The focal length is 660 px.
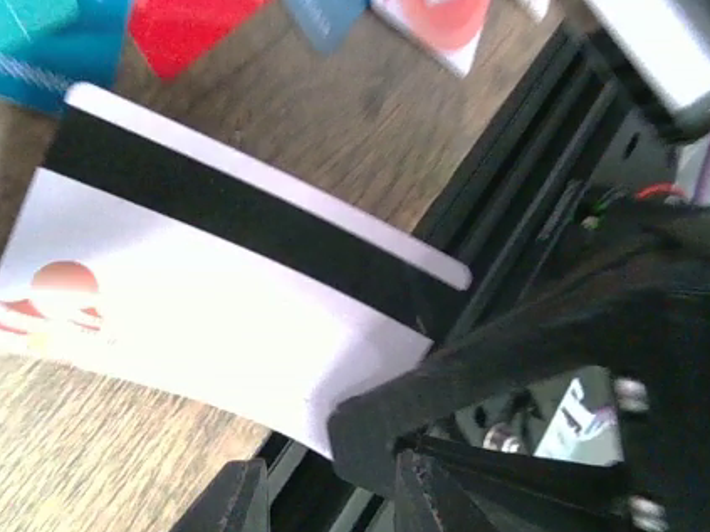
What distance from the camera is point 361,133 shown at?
189 mm

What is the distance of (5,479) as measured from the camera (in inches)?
5.17

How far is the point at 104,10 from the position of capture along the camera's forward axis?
128 mm

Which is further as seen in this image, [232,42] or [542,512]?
[232,42]

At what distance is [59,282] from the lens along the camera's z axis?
0.408 ft

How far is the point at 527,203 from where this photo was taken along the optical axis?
259 mm

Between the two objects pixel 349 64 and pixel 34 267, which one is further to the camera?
pixel 349 64

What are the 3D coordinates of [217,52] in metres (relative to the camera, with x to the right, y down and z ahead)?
(-0.032, -0.049, 0.150)

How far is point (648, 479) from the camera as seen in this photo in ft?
0.357

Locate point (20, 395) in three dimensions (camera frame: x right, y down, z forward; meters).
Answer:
(-0.068, 0.026, 0.131)

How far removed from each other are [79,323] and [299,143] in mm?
74

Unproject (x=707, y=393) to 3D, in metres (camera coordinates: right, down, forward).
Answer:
(0.053, 0.019, 0.101)

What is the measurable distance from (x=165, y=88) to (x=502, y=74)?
0.137 m

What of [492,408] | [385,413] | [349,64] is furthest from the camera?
[492,408]

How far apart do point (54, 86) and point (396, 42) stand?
4.10 inches

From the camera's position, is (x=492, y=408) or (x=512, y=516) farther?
(x=492, y=408)

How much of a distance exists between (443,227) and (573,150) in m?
0.086

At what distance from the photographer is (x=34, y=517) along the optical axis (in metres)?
0.137

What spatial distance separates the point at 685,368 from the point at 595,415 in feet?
0.811

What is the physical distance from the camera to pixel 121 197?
122mm

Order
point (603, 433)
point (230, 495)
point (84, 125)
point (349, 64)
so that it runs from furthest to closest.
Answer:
point (603, 433) → point (349, 64) → point (84, 125) → point (230, 495)

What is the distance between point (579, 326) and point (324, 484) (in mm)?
128

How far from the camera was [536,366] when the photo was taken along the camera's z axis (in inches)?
4.63
